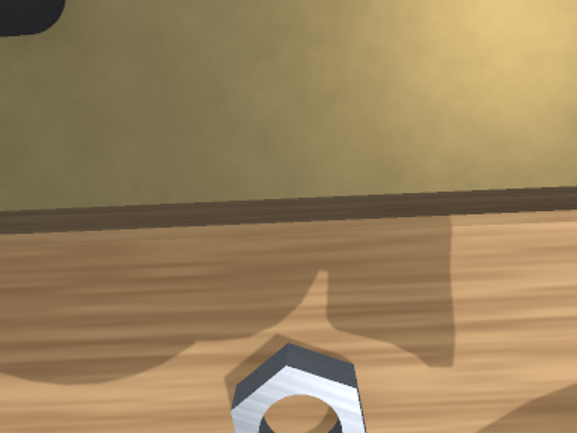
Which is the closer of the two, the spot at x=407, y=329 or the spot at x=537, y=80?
The spot at x=407, y=329
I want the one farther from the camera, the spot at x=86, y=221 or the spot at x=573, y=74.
The spot at x=573, y=74
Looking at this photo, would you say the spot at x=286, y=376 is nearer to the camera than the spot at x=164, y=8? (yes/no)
Yes
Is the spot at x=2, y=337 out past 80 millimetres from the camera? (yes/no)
Yes
